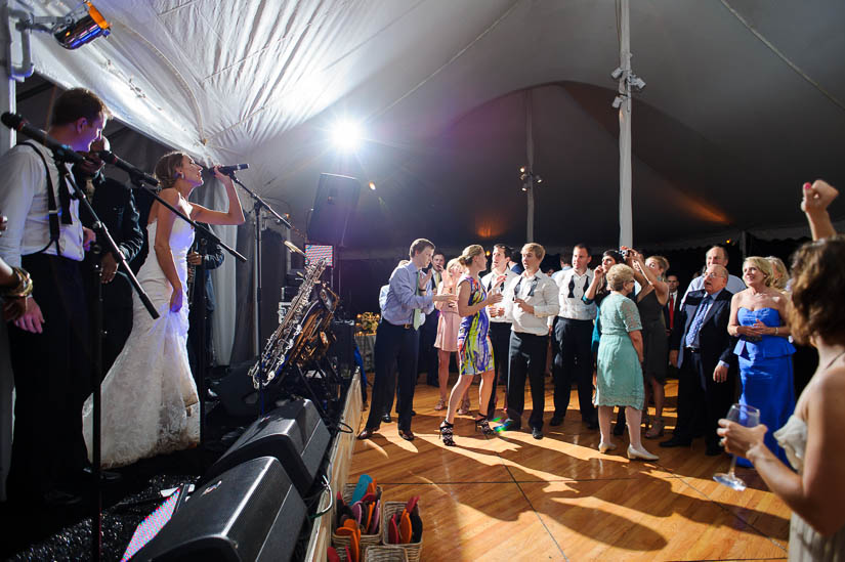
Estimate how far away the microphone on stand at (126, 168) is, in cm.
128.8
